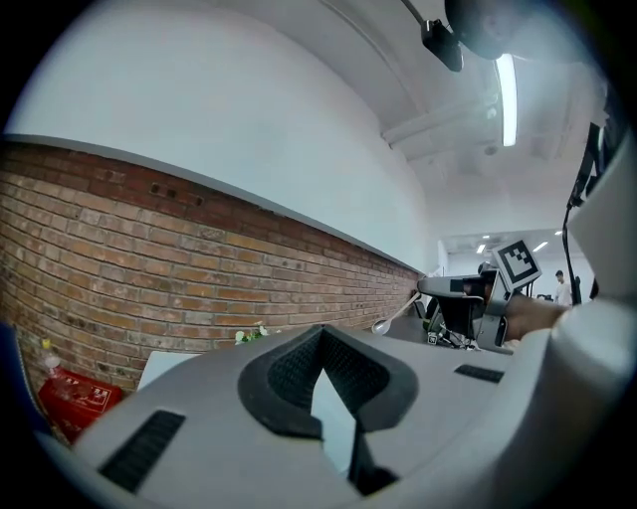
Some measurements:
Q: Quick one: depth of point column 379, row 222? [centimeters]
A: 111.5 centimeters
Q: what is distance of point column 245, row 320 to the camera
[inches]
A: 23.6 inches
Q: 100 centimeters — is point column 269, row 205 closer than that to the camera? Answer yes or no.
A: yes
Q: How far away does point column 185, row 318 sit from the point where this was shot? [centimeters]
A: 44.4 centimeters
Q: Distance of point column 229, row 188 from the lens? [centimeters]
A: 48.5 centimeters
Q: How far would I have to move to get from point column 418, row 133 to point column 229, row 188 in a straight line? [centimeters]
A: 193.3 centimeters
